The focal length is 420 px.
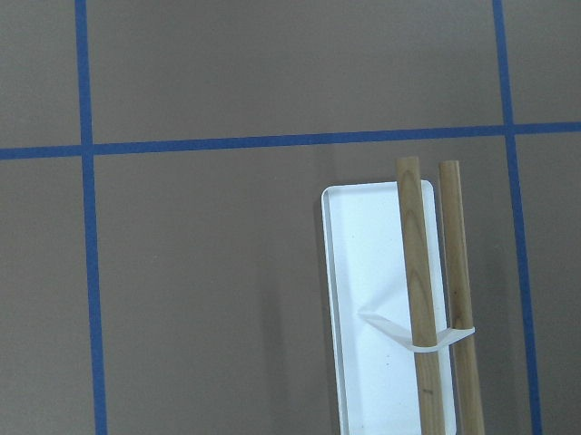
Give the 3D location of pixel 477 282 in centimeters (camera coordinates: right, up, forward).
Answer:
(17.8, -6.0, 40.4)

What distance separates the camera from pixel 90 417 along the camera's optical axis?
0.37 metres

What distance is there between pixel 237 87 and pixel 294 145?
7.6 centimetres

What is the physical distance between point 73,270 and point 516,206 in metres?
0.42

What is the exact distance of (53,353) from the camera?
0.37 m

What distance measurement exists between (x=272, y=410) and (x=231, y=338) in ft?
0.24

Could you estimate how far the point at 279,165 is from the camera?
1.292ft

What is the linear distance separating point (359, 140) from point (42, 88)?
293mm

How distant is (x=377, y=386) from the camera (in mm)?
389

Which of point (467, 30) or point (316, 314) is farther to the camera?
point (467, 30)

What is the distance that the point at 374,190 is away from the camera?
39.9cm

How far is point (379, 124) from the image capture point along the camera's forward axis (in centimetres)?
40.4

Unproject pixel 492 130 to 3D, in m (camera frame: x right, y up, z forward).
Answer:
(0.197, 0.088, 0.413)

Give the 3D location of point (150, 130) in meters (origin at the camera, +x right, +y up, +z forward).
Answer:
(-0.128, 0.081, 0.386)

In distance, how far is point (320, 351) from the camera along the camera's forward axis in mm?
388

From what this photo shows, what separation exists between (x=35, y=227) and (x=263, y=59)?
0.842 feet

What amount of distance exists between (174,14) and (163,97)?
7.9cm

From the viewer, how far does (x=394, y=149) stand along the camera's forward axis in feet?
1.33

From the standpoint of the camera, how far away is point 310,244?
393mm

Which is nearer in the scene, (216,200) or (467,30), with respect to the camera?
(216,200)

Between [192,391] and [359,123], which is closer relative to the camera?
[192,391]
